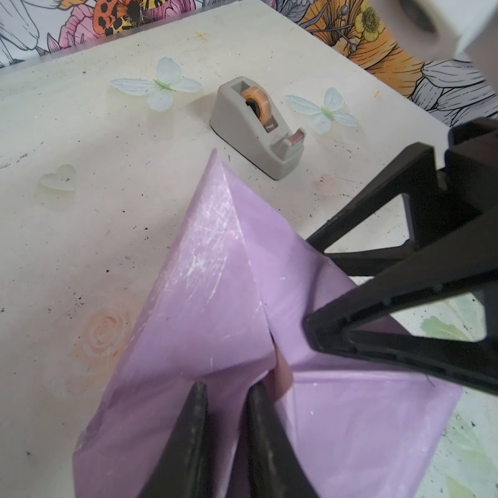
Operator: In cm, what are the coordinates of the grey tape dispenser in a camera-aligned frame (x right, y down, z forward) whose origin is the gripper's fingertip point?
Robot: 3.2, -16.8, 22.4
